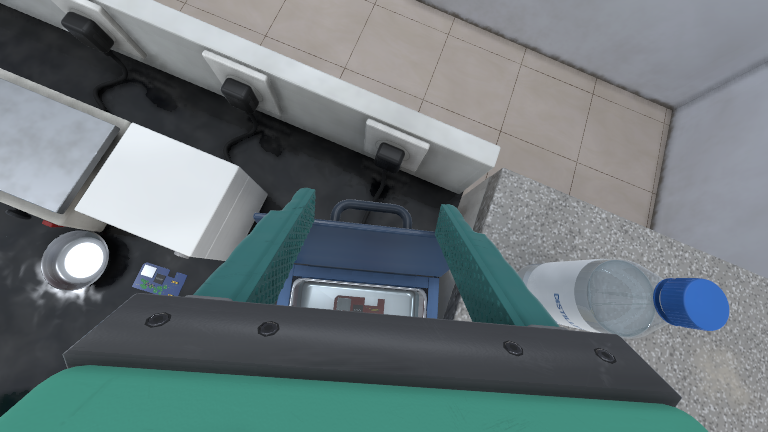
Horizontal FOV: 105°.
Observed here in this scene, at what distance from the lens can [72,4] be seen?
36.5 cm

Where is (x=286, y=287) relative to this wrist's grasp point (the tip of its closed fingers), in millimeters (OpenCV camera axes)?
(-101, 80, 114)

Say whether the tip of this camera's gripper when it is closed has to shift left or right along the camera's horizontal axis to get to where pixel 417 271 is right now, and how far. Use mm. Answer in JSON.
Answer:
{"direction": "right", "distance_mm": 41}

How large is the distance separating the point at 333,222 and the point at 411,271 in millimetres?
131

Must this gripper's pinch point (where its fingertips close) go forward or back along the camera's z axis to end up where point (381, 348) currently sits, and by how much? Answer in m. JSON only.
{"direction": "back", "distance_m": 0.141}

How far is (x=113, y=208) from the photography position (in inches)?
12.36

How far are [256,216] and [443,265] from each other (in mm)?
176

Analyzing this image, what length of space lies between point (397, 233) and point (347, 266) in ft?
0.370

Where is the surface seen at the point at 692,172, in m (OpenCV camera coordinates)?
(1.356, -0.191, 1.310)

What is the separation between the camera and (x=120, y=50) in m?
0.462

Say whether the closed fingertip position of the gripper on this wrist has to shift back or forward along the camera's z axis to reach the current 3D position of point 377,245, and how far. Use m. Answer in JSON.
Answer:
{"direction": "forward", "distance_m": 0.045}

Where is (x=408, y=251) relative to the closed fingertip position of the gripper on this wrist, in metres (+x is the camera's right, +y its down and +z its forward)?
(0.026, 0.034, 0.053)

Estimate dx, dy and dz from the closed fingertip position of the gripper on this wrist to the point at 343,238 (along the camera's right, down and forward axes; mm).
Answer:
(-28, 21, 35)

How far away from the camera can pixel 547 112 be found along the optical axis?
1472 millimetres

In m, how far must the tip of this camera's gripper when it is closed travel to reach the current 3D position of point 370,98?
0.211

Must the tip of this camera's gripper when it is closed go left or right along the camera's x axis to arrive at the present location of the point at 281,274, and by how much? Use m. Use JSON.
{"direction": "left", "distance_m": 0.041}

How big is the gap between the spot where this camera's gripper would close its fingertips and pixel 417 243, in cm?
5.3

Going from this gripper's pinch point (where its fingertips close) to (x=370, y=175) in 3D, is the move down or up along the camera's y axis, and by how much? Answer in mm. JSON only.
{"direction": "up", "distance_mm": 62}

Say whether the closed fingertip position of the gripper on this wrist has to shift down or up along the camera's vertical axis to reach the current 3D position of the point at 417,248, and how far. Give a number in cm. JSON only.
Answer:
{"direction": "down", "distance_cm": 3.0}

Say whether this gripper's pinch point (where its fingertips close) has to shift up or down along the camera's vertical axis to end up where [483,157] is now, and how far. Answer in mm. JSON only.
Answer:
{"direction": "up", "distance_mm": 69}
